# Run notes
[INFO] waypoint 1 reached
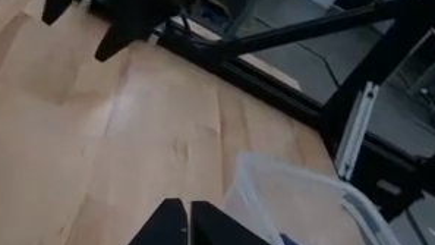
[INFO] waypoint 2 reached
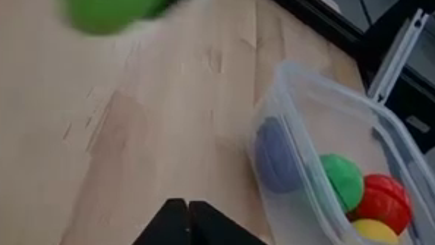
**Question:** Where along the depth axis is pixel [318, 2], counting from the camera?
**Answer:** The depth is 76.8 cm.

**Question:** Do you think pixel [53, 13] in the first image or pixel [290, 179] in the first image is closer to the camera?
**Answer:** Looks like pixel [53, 13] in the first image.

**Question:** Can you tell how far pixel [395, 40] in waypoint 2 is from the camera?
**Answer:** It's about 73.0 cm away.

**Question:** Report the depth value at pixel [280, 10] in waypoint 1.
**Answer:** Pixel [280, 10] in waypoint 1 sits about 488.7 cm away.

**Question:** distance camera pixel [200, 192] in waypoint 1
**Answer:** Looks like 46.2 cm.

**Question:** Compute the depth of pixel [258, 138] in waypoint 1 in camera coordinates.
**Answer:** 64.7 cm, roughly.

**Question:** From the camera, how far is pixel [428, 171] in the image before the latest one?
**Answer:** Approximately 87.9 cm.

